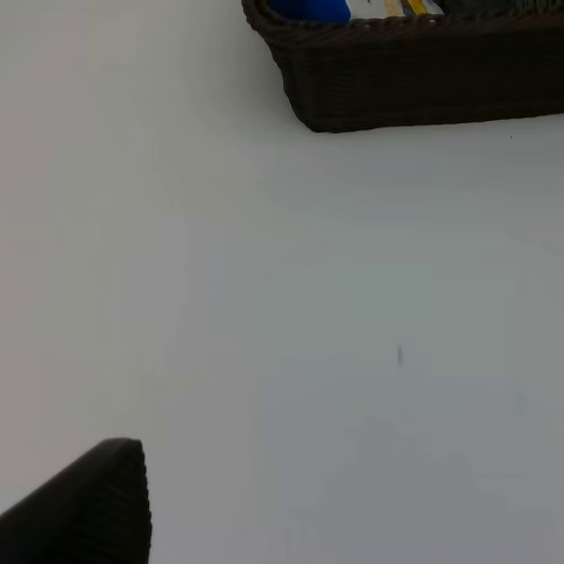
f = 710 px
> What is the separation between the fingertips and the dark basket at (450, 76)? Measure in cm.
Looks like 40.1 cm.
